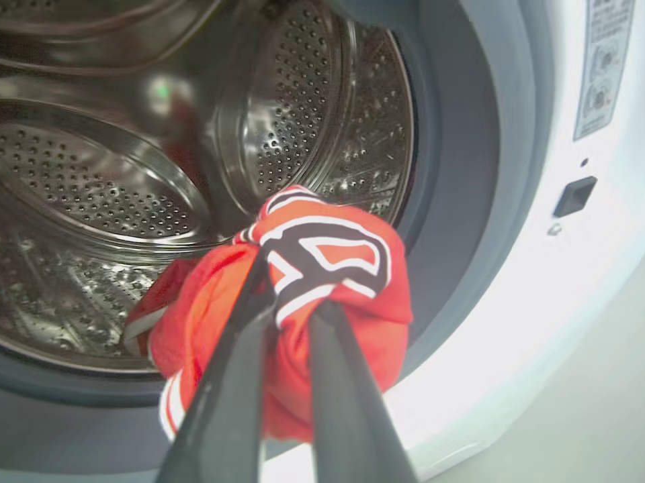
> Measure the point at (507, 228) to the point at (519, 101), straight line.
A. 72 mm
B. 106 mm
A. 72 mm
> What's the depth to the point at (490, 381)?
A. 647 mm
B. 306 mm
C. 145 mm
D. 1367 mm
B. 306 mm
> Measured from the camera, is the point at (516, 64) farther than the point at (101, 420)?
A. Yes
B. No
B. No
